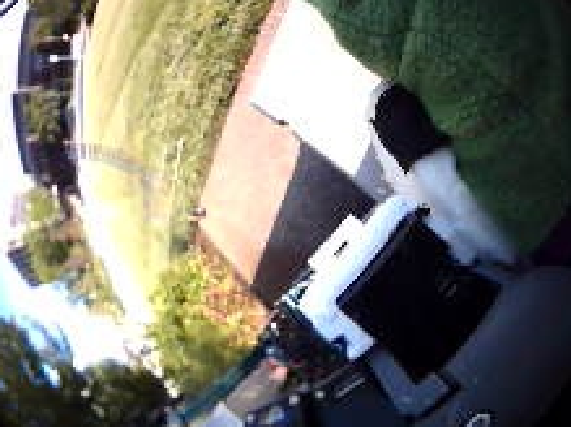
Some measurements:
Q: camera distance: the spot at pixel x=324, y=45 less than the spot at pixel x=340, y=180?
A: yep
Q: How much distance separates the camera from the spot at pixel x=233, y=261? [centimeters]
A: 190.4
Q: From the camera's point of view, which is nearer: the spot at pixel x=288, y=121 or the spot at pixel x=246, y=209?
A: spot at pixel x=288, y=121
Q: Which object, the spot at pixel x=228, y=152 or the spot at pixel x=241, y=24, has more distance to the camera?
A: spot at pixel x=228, y=152
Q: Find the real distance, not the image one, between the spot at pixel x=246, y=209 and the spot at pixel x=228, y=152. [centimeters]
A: 46.4
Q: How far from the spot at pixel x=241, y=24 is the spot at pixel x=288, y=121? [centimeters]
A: 108.4
